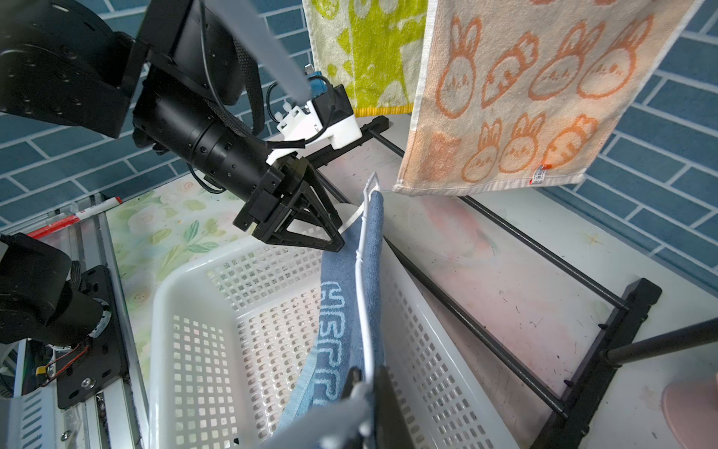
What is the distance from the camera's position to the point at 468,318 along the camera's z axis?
0.356 metres

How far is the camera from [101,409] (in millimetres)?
317

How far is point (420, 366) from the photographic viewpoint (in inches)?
11.21

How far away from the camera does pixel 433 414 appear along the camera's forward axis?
284 mm

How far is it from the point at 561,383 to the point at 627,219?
0.327 m

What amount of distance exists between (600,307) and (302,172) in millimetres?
456

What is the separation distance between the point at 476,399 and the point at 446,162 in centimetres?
21.5

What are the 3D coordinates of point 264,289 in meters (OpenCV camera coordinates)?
(-0.144, 0.078, 0.371)

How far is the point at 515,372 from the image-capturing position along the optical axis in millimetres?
319

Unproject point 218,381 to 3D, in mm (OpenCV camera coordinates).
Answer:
(-173, 166, 301)

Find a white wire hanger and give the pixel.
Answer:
[362,298]

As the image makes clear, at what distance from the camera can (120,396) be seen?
322 millimetres

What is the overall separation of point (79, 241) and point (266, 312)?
0.394 metres

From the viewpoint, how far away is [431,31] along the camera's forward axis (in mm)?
184

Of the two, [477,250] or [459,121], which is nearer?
[459,121]

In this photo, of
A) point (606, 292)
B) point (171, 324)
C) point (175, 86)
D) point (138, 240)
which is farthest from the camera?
point (138, 240)

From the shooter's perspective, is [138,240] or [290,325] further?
[138,240]

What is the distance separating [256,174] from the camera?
0.229m
